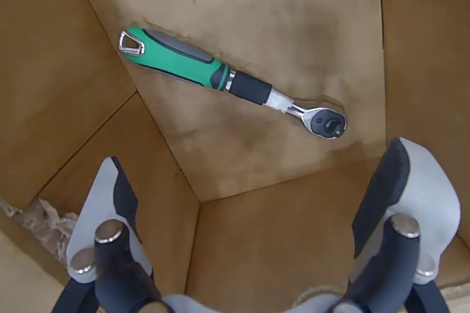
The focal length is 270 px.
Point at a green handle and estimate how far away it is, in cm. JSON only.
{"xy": [177, 60], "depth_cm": 20.5}
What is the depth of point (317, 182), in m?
0.287
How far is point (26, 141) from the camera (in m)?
0.124
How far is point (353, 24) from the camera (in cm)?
21.8
